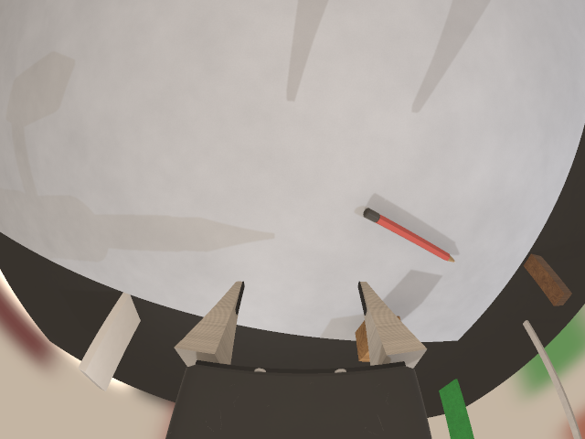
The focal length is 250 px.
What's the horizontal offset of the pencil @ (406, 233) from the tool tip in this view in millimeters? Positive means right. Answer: 87
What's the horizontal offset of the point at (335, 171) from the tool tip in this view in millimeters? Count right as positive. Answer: 24
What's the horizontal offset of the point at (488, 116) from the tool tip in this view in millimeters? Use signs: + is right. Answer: 148
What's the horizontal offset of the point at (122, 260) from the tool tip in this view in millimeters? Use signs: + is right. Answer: -203
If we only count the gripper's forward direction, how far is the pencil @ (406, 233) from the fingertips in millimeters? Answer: 48
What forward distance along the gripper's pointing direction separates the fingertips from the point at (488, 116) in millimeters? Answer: 53
